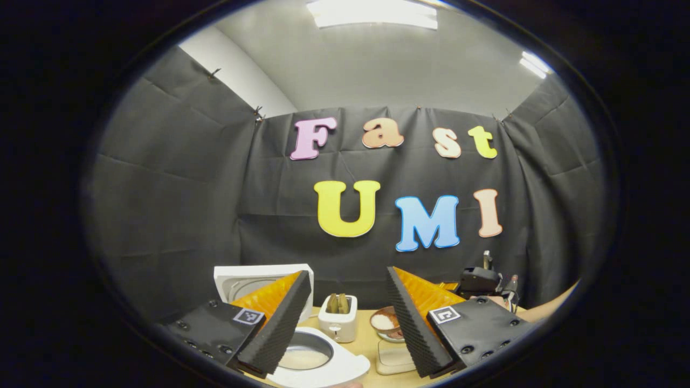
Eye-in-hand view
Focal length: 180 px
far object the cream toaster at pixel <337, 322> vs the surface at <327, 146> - The surface at <327, 146>
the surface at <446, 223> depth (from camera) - 75.4 cm
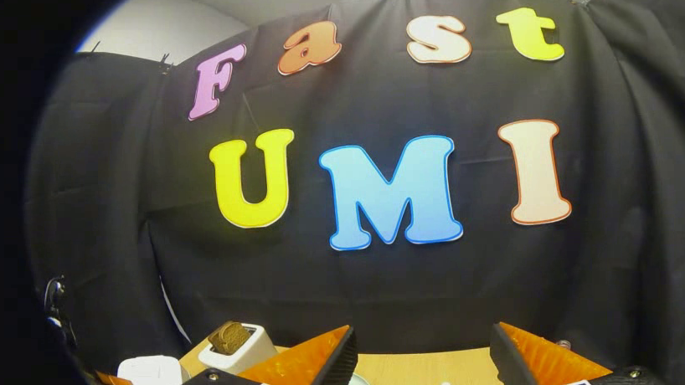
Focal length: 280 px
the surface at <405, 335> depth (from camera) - 61.0 cm
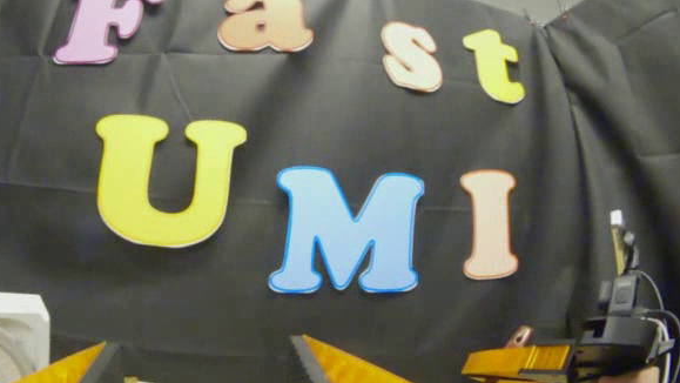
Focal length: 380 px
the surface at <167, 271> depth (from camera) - 72.4 cm
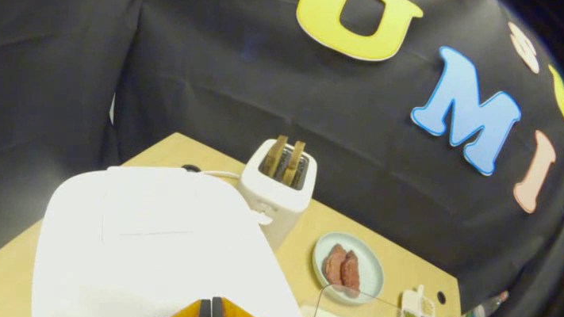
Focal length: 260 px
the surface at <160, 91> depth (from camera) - 79.2 cm
